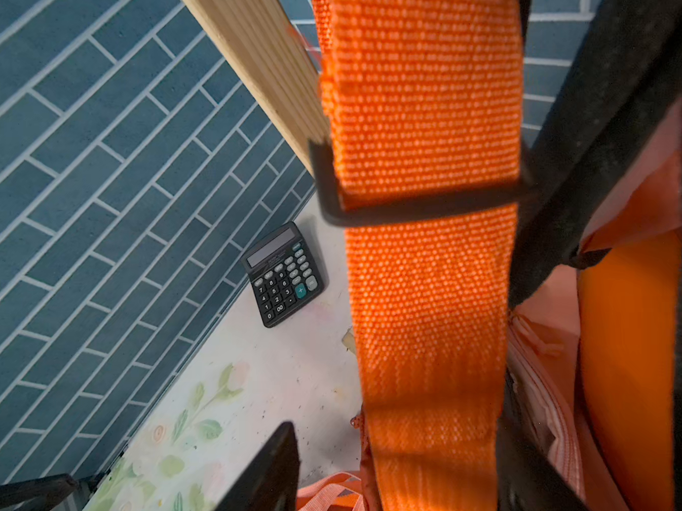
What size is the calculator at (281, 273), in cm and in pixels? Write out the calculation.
Actual size ≈ 11.8 cm
Edge pixels: (252, 289), (312, 257)
Size in the image = sqrt((312 - 252)^2 + (289 - 257)^2) = 68 px
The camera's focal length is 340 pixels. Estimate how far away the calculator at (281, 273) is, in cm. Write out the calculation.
Distance from the camera = focal length * actual size / size in the image = 340 * 11.8 / 68 = 59.0 cm
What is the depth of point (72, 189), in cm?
45.2
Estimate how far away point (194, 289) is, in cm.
62.2
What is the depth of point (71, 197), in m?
0.454
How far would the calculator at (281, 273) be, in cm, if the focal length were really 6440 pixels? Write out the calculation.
Distance from the camera = focal length * actual size / size in the image = 6440 * 11.8 / 68 = 1117.5 cm
